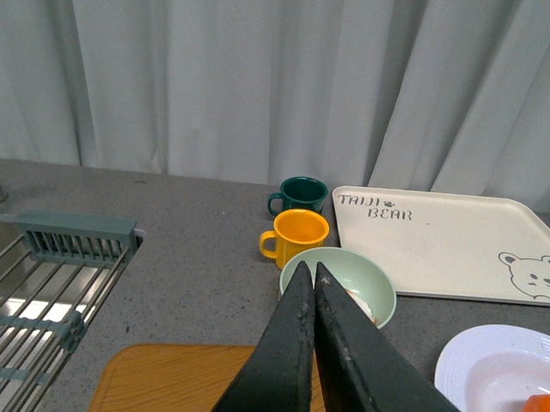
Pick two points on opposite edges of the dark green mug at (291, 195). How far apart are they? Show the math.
Real span ≈ 9.3 cm
Endpoints: (269, 197), (327, 194)
Span in the image = √((327 − 269)² + (197 − 194)²) = 58 px
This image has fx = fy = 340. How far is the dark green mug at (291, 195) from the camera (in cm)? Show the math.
Depth = focal length × real span ÷ span in the image = 340 × 9.3 ÷ 58 = 54.5 cm
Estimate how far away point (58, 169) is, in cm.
70.8
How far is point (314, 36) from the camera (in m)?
0.538
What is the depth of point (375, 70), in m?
0.545
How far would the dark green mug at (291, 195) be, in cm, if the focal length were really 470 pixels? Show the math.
Depth = focal length × real span ÷ span in the image = 470 × 9.3 ÷ 58 = 75.4 cm
